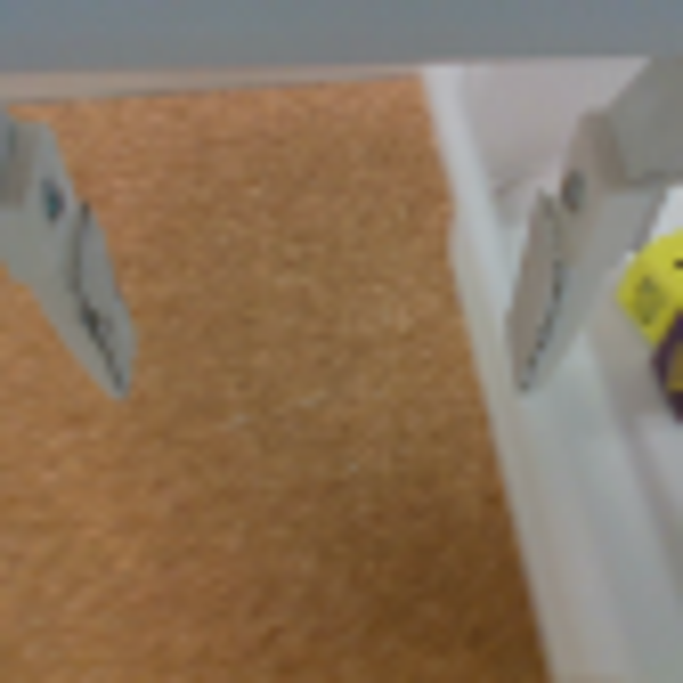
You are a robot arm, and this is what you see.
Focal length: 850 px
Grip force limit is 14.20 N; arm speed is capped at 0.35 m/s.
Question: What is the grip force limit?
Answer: 14.20 N

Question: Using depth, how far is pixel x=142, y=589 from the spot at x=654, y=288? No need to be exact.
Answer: 10 inches.

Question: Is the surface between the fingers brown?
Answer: Yes, the surface between the fingers is mostly brown.

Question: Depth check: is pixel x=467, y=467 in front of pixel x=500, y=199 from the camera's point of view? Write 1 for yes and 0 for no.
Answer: 1

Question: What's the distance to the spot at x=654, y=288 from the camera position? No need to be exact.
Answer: 15 inches.

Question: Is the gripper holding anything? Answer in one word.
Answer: No

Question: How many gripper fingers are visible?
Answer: Two fingers

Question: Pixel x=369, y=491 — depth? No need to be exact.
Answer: 14 inches.

